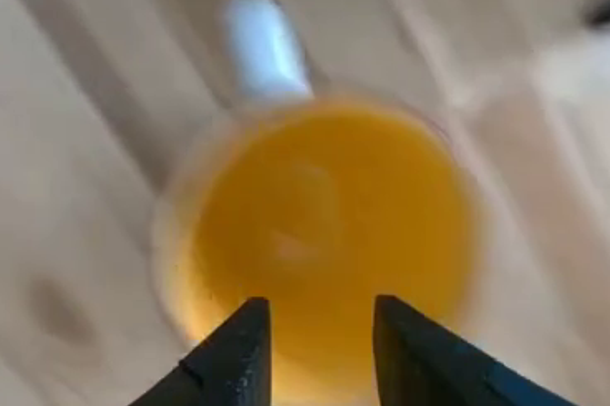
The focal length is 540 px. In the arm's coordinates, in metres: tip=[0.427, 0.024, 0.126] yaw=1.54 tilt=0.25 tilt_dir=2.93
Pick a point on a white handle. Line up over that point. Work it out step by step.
White handle: pixel (262, 42)
Going straight down, the gripper lands at: (307, 281)
Gap right in the image ≈ -0.011 m
Gap up in the image ≈ 0.084 m
Image right, in the arm's axes = (cos(yaw), sin(yaw)) = (cos(1.54), sin(1.54)) = (0.031, 1.000)
Image up, in the arm's axes = (-sin(yaw), cos(yaw)) = (-1.000, 0.031)
Move = gap right × image right + gap up × image up = -0.011 × (0.031, 1.000) + 0.084 × (-1.000, 0.031) = (-0.084, -0.008) m
Target = tip + move = (0.427, 0.024) + (-0.084, -0.008) = (0.343, 0.016) m
Distance to move = √((-0.084)² + (-0.008)²) = 0.084 m
Lined up before the move (within 0.02 m)? 0.084 ≥ 0.02, so no
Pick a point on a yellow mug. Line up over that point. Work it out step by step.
Yellow mug: pixel (319, 212)
Going straight down, the gripper lands at: (307, 281)
Gap right in the image ≈ 0.002 m
Gap up in the image ≈ 0.018 m
Image right, in the arm's axes = (cos(yaw), sin(yaw)) = (cos(1.54), sin(1.54)) = (0.031, 1.000)
Image up, in the arm's axes = (-sin(yaw), cos(yaw)) = (-1.000, 0.031)
Move = gap right × image right + gap up × image up = 0.002 × (0.031, 1.000) + 0.018 × (-1.000, 0.031) = (-0.018, 0.003) m
Target = tip + move = (0.427, 0.024) + (-0.018, 0.003) = (0.409, 0.027) m
Distance to move = √((-0.018)² + 0.003²) = 0.018 m
Lined up before the move (within 0.02 m)? 0.018 < 0.02, so yes
